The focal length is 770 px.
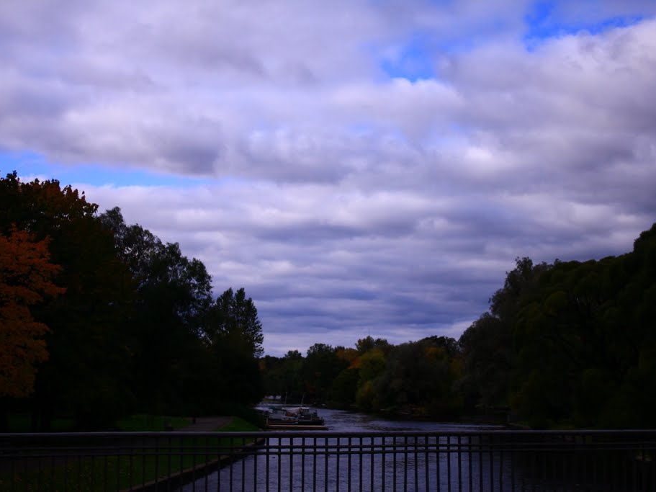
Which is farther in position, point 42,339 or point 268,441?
point 42,339

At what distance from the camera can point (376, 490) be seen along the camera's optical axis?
14.3 m

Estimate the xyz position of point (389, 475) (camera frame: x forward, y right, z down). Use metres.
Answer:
(18.09, 1.43, 5.37)

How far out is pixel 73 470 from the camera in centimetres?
1883

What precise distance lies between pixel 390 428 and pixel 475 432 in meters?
43.4

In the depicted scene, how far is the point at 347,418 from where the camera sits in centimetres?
7674

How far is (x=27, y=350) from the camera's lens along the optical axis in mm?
23806

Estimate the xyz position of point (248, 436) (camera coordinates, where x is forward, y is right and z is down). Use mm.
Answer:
(9232, -953, 2267)

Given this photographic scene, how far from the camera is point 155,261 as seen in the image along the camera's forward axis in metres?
63.0

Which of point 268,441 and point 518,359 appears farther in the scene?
point 518,359

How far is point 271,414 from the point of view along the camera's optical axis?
78224mm

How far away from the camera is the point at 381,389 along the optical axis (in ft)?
262

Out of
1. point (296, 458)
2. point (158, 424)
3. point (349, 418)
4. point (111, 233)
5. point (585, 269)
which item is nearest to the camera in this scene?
point (296, 458)

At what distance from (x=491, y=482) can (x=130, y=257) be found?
185 feet

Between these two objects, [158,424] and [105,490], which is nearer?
[105,490]

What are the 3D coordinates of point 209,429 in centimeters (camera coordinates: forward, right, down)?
(4210, -642, 998)

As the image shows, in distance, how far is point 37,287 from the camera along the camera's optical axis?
81.2ft

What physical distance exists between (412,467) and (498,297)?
1336 inches

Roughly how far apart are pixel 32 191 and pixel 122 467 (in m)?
17.9

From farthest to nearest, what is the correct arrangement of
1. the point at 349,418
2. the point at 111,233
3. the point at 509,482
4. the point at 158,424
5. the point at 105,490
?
1. the point at 349,418
2. the point at 158,424
3. the point at 111,233
4. the point at 509,482
5. the point at 105,490

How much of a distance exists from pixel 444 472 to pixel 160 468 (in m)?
10.2

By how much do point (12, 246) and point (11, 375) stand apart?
3.83 meters

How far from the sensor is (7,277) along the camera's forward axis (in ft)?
79.7
